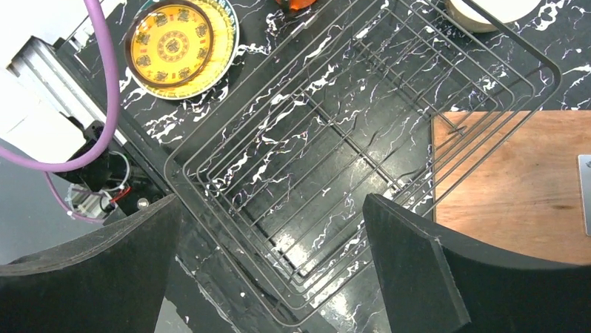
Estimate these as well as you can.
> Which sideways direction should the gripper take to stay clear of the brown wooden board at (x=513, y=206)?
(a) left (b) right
a
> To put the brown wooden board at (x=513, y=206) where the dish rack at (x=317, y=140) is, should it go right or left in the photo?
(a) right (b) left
b
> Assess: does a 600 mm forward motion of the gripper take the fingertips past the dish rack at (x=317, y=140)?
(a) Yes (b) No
a
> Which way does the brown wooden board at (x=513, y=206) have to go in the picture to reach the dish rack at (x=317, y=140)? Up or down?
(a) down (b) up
b
